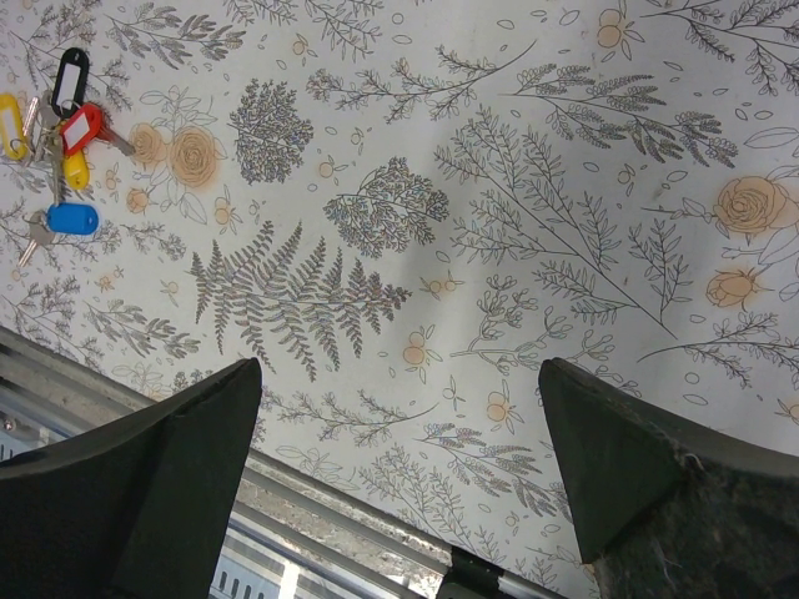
<question>Still short of the yellow key seen at (76, 169) after the jaws advance 4.3 in straight ahead?
(A) Yes (B) No</question>
<answer>(A) Yes</answer>
<question>From the fingertips, how far forward (along the gripper axis) is the bare small key seen at (40, 236)?
(A) 3 in (B) 2 in (C) 8 in (D) 5 in</question>
<answer>(C) 8 in</answer>
<question>How far is the blue key seen at (73, 219) beyond where the jaws currently end, along the gripper axis?
(A) 4 in (B) 8 in (C) 2 in (D) 1 in</question>
<answer>(B) 8 in</answer>
<question>Is the target, the bare small key seen at (40, 236), left or right of where the fingers are?
(A) left (B) right</question>
<answer>(A) left</answer>
<question>How far left/right must the TCP travel to sit in line with the yellow key seen at (76, 169)?
(A) left: 9 in (B) right: 9 in</question>
<answer>(A) left: 9 in</answer>
<question>The blue key seen at (73, 219), left of the hand or right of it?
(A) left (B) right</question>
<answer>(A) left</answer>
